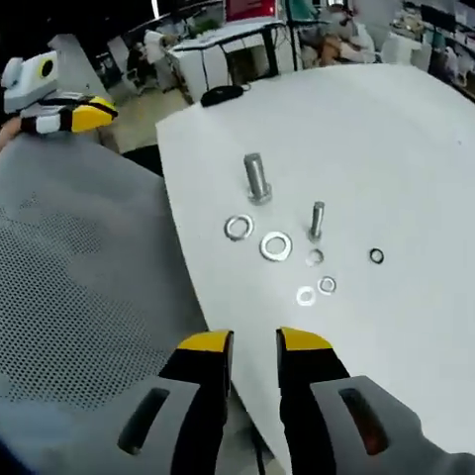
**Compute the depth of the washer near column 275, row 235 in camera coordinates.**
24.0 cm

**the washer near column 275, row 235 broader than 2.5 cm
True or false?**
True

